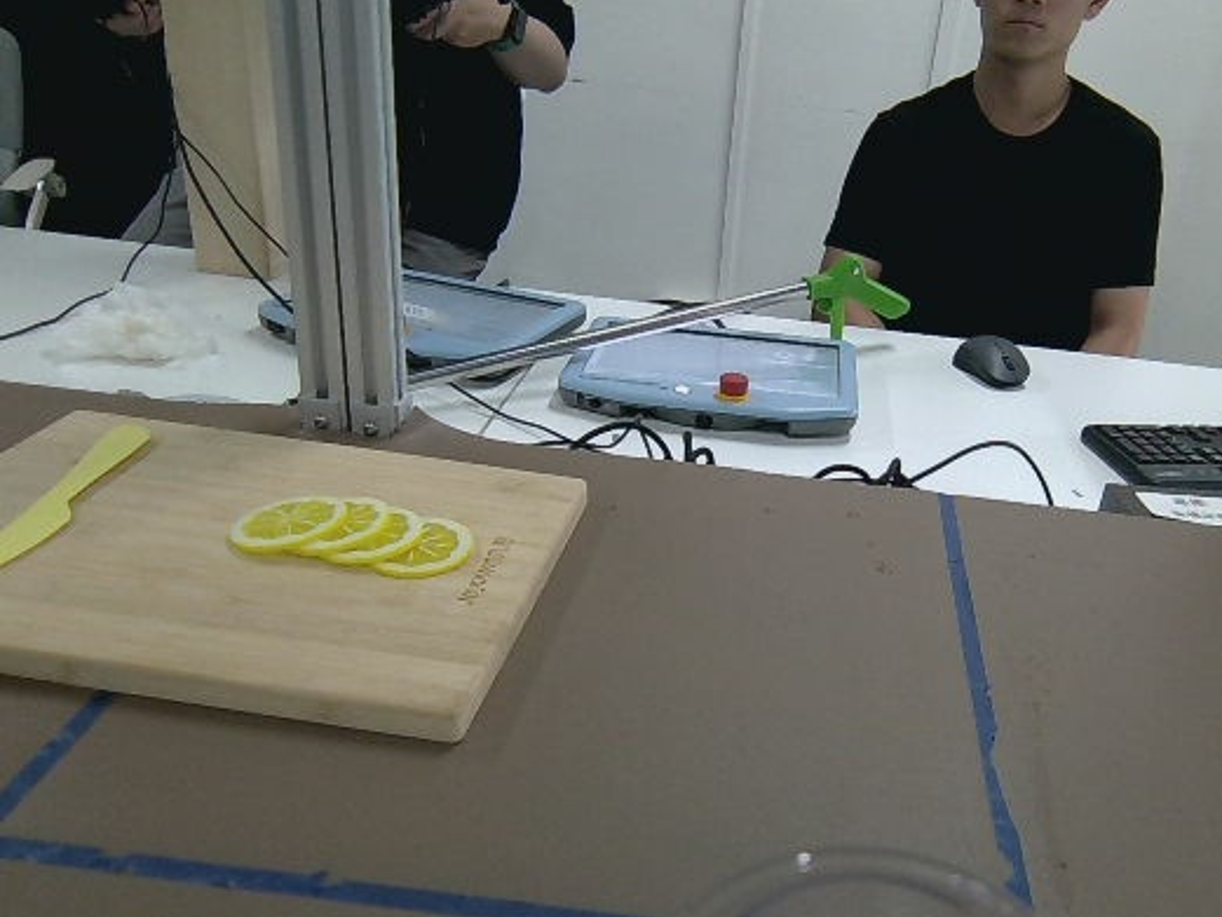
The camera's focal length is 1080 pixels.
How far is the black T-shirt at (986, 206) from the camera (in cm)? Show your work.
Actual size ≈ 46.6 cm
Edges: (843, 192), (1158, 224)
Size in the image = √((1158 − 843)² + (224 − 192)²) = 317 px
Depth = focal length × actual size / size in the image = 1080 × 46.6 / 317 = 158.8 cm
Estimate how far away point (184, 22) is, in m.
1.199
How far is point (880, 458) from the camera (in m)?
1.038
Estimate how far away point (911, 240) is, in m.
1.632
